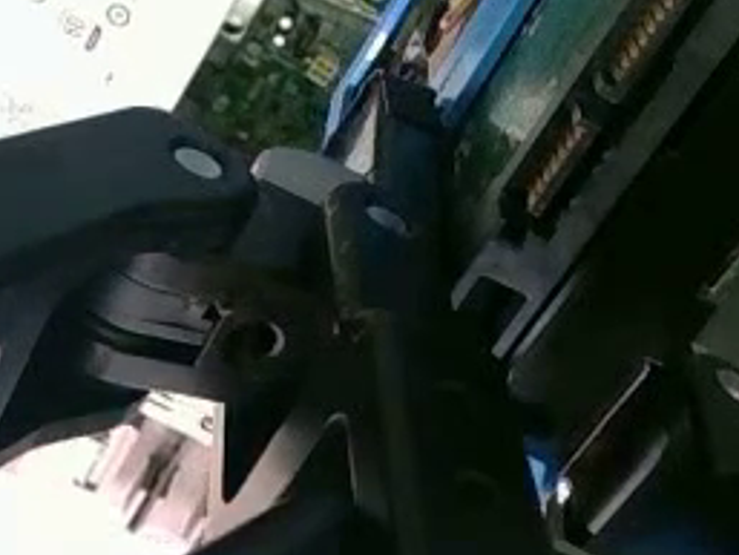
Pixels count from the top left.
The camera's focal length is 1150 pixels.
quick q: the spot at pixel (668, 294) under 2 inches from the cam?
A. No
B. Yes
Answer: A.
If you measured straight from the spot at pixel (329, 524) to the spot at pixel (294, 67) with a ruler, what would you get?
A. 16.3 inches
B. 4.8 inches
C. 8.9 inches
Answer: A.
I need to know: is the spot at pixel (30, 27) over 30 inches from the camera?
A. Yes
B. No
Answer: B.
